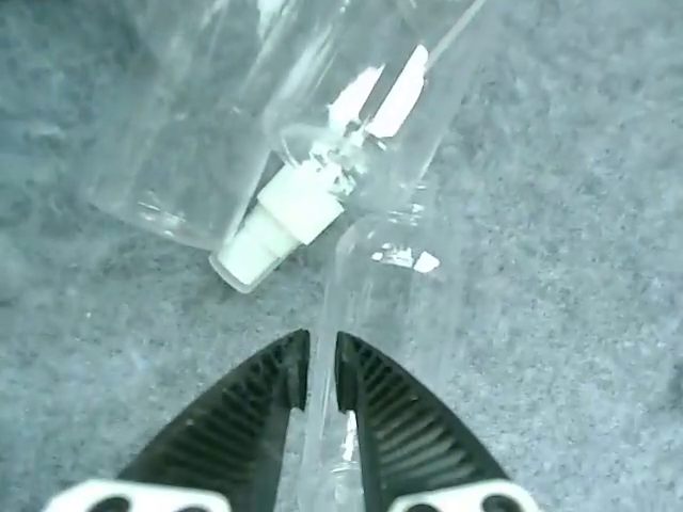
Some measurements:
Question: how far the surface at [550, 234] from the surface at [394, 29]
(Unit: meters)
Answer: 0.088

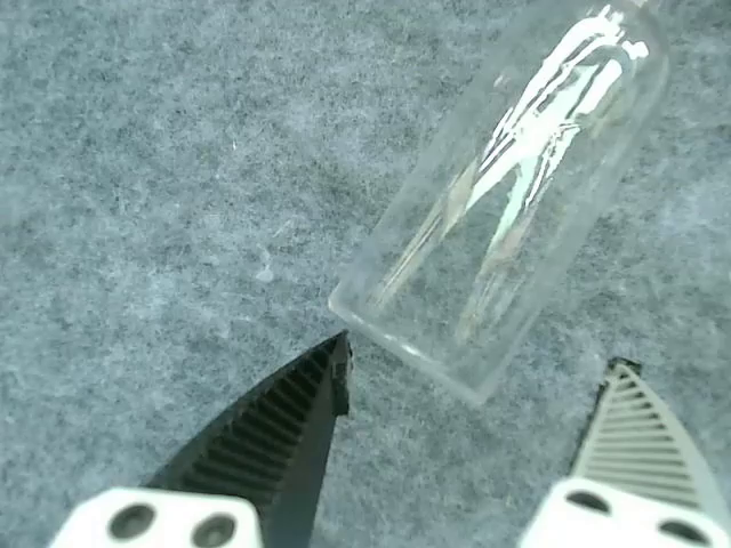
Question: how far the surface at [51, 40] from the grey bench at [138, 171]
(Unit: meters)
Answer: 0.052

